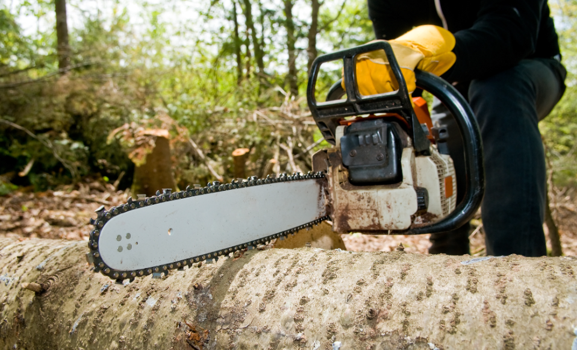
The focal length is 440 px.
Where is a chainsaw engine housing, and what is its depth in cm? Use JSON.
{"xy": [389, 199], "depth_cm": 79.7}
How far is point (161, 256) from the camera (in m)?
0.662
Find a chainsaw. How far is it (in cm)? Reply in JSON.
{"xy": [336, 188], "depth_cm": 84.7}
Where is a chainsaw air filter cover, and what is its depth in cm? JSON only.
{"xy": [372, 152], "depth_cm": 79.6}
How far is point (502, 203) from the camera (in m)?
0.886
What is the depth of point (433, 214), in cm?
82.8
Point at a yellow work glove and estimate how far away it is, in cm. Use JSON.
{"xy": [408, 58], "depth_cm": 78.0}
